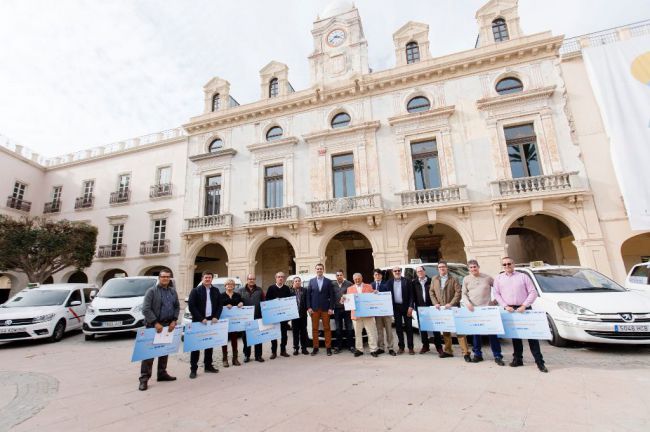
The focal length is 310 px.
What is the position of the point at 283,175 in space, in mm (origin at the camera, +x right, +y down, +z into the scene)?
(-2233, -2180, 16625)

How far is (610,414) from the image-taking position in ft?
10.7

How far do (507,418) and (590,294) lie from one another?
4.52 m

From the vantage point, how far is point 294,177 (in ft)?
53.5

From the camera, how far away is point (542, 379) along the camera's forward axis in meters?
4.45

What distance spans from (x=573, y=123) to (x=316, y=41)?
44.1ft

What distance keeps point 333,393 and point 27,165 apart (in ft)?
94.4

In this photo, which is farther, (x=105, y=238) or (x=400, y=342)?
(x=105, y=238)

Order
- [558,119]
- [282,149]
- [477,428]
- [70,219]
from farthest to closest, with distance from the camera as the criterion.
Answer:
[70,219]
[282,149]
[558,119]
[477,428]

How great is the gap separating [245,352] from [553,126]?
1474 centimetres

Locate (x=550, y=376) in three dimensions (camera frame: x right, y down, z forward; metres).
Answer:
(3.34, 2.38, 4.57)

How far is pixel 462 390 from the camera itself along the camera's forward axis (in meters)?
4.13

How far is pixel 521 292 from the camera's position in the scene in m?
5.42

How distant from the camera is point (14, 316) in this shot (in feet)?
28.0

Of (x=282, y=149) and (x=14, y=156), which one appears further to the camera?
(x=14, y=156)

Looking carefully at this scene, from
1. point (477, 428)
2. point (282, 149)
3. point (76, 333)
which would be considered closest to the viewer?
point (477, 428)

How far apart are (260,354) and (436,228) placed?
12.1m

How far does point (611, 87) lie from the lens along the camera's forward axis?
12172mm

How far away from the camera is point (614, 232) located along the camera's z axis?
1171 cm

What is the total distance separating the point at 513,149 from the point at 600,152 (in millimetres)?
3029

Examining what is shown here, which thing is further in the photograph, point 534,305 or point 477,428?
point 534,305

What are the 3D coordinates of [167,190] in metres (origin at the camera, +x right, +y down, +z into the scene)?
(-9.79, -1.59, 19.20)

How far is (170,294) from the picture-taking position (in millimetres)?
5367
